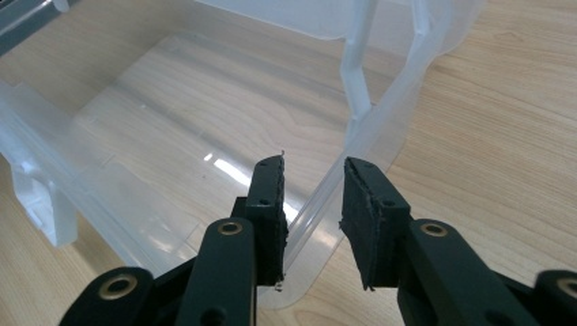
Input: Q: distance between the spot at (291,160) and the spot at (214,67), in cm? Roughly is fine.
Output: 15 centimetres
Input: For my depth test, please say which of the spot at (392,162) and the spot at (214,67) is the farther object.
Output: the spot at (214,67)
Input: Say the depth of the spot at (249,160). I need it in cm. Roughly is fine.
Output: 24 centimetres
Input: does the spot at (291,160) sit closer to the lens than the spot at (330,26) does
Reply YES or NO.
Output: YES
